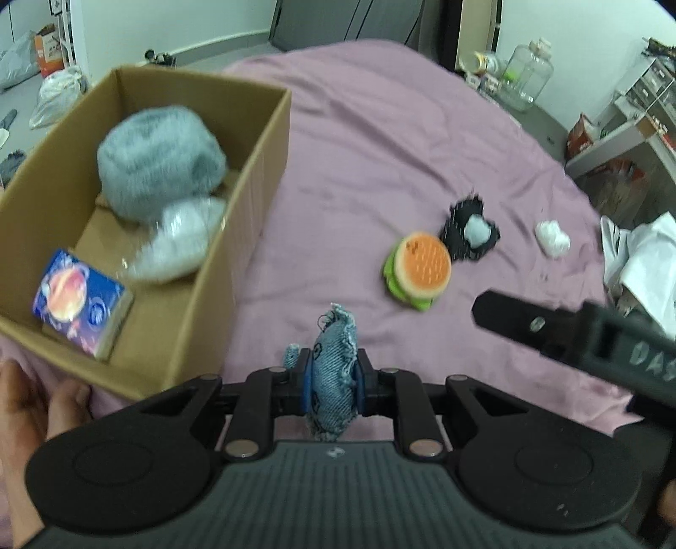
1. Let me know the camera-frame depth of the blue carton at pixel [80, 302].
Approximately 6.0 inches
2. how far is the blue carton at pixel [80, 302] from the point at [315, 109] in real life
Approximately 11.5 inches
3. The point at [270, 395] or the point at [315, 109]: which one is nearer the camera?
The point at [270, 395]
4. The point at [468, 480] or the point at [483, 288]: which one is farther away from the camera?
The point at [483, 288]
